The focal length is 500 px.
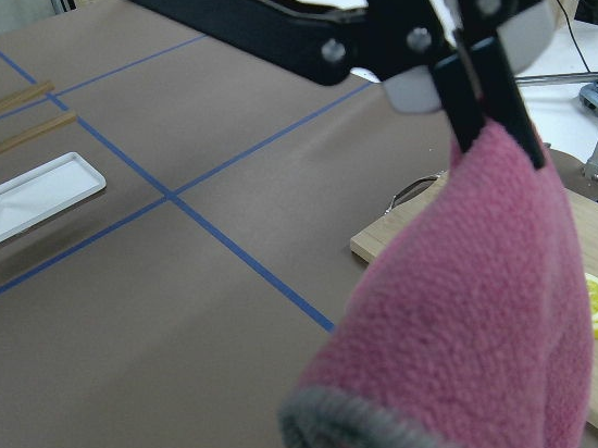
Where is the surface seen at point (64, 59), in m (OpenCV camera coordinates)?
(-0.473, -0.333, 1.011)

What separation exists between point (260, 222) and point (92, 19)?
0.853m

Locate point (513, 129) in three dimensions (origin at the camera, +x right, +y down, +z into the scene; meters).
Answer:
(0.059, -0.026, 0.137)

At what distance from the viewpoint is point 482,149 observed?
0.135 metres

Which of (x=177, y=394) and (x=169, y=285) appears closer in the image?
(x=177, y=394)

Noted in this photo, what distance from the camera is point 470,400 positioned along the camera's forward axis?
0.350 feet

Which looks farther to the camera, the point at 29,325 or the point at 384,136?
the point at 384,136

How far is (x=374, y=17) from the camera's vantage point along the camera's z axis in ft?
0.423

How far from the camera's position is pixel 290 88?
84.5cm

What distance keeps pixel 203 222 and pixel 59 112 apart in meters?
0.416

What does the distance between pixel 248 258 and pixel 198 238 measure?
0.235ft

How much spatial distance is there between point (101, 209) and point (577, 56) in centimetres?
101.7

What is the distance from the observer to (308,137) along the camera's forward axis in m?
0.733

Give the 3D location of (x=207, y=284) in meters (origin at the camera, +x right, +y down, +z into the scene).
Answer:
(-0.099, 0.065, 0.541)

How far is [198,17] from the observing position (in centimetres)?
13.7

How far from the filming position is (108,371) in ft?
1.550

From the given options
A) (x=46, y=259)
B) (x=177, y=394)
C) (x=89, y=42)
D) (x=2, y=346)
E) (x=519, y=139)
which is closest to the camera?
(x=519, y=139)

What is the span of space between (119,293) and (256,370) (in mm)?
185

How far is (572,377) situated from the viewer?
0.152 meters

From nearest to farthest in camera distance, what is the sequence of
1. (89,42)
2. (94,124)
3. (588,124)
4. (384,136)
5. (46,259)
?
(46,259) < (384,136) < (94,124) < (588,124) < (89,42)

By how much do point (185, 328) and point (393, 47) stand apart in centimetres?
42.1

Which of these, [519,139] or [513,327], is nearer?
[513,327]

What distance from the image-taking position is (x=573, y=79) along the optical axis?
3.075 feet
